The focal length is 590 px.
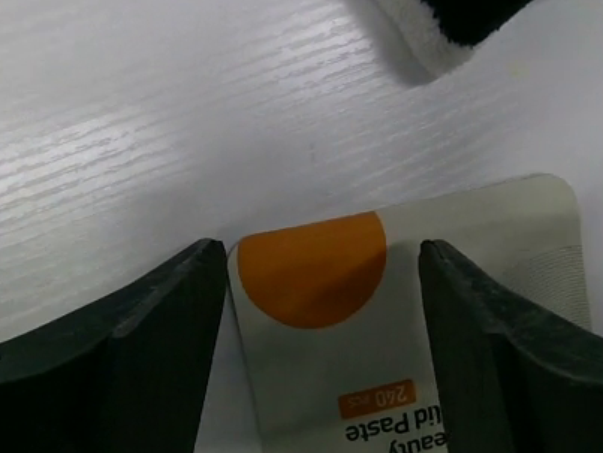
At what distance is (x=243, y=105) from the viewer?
15.0 cm

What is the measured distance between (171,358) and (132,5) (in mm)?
86

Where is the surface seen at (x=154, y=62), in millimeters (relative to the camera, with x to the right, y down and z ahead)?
(-36, -41, 146)

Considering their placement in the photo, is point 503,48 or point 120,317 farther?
point 503,48

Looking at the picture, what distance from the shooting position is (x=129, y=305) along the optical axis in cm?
10.4

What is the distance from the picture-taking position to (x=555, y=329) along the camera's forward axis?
0.285 ft

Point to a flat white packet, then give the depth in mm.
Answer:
(353, 344), 161 mm

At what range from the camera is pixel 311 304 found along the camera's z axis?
15.8 cm

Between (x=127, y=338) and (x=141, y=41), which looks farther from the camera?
(x=141, y=41)

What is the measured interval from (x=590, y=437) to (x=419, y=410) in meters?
0.120

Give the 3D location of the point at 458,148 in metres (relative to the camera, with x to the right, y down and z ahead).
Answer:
(0.043, -0.021, 0.158)

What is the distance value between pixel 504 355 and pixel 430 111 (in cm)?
9.1

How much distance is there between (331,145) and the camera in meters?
0.154

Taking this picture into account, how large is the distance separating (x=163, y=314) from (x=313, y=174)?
0.060 m

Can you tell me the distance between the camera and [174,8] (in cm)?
14.5

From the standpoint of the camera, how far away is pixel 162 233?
0.152 m

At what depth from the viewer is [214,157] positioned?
0.151m

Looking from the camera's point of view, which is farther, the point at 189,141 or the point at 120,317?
the point at 189,141
